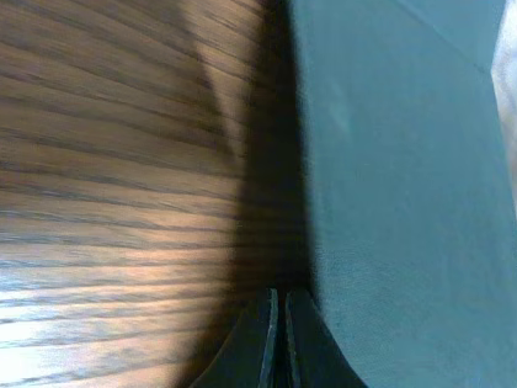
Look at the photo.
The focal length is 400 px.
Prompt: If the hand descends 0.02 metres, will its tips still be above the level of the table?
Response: Yes

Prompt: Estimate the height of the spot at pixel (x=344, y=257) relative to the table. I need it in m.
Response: 0.031 metres

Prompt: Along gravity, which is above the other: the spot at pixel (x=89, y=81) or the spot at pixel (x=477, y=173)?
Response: The spot at pixel (x=477, y=173)

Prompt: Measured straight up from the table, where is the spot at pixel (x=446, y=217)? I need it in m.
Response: 0.034 metres

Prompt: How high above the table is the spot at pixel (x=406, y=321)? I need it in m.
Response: 0.044 metres

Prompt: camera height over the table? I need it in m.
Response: 0.098 metres

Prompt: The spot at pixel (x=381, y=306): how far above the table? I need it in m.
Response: 0.039 metres

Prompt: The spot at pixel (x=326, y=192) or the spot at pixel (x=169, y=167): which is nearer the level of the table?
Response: The spot at pixel (x=169, y=167)

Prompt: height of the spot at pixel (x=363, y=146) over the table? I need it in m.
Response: 0.019 metres

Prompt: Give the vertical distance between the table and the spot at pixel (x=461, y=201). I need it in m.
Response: 0.033 metres

